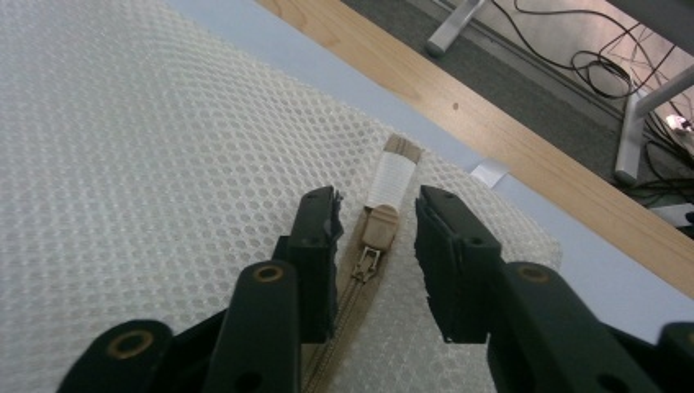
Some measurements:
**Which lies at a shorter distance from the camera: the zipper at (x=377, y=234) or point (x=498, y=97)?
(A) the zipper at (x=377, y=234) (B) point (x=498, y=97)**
A

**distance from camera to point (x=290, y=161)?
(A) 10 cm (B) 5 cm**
A

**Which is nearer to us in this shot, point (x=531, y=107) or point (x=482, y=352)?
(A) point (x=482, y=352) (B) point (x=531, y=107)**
A

